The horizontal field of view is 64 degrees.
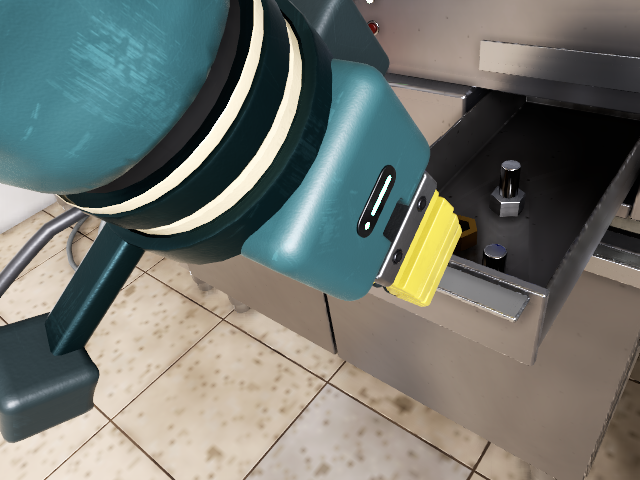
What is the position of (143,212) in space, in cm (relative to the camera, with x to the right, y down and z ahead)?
(-3.5, -0.5, 10.2)

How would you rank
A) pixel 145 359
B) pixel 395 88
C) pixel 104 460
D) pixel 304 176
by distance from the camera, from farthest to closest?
pixel 145 359, pixel 104 460, pixel 395 88, pixel 304 176

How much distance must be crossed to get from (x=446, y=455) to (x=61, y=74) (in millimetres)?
910

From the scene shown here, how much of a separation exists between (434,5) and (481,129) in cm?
11.3

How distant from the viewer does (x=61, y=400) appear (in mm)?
132

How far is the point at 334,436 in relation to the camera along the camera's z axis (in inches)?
36.00

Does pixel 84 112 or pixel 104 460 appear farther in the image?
pixel 104 460

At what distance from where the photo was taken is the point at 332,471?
0.867m

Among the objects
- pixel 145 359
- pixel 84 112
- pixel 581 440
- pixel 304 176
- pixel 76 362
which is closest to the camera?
pixel 84 112

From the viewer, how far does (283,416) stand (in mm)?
959

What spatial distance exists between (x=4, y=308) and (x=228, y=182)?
1.450m

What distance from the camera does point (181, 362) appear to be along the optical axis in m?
1.092

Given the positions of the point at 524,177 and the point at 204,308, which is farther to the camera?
the point at 204,308

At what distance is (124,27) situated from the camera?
72 mm

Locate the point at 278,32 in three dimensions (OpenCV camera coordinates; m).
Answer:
(-0.008, -0.041, 0.102)

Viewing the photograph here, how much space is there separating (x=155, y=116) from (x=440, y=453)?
896 millimetres

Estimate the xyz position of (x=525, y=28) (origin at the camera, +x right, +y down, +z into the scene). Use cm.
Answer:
(15.4, -15.8, 38.6)

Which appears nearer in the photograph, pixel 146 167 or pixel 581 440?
pixel 146 167

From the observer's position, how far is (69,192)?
0.095 metres

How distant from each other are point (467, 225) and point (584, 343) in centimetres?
23.8

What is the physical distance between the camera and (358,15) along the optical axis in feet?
0.451

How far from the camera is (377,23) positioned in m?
0.464

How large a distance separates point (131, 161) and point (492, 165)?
0.411 metres
